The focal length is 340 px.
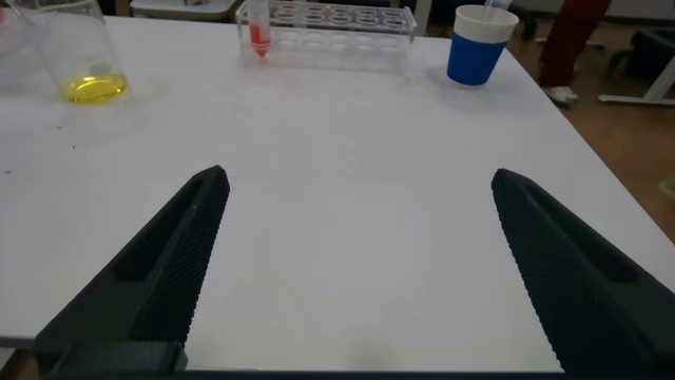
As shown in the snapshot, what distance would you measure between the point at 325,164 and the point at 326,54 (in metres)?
0.22

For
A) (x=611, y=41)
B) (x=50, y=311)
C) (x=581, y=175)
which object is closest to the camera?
(x=50, y=311)

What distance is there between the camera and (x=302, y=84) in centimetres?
46.9

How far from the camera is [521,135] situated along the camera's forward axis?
0.41 metres

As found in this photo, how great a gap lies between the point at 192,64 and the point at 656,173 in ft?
6.52

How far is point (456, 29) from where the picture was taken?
449 millimetres

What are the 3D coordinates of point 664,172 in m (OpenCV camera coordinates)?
(1.521, -0.096, 1.563)

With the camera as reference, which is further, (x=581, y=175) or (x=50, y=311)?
(x=581, y=175)

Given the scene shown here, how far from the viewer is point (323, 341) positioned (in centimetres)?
22.2

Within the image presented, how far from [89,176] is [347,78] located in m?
0.34

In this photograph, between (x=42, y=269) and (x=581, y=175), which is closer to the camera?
(x=42, y=269)

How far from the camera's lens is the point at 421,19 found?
66.22 inches

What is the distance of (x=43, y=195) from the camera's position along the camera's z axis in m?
0.30

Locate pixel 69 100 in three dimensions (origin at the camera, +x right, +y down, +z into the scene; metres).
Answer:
(-0.321, -0.112, 0.409)

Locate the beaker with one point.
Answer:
(78, 63)

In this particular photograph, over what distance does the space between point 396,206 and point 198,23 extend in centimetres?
53.5

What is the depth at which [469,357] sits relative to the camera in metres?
0.22

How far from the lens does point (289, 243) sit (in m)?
0.28
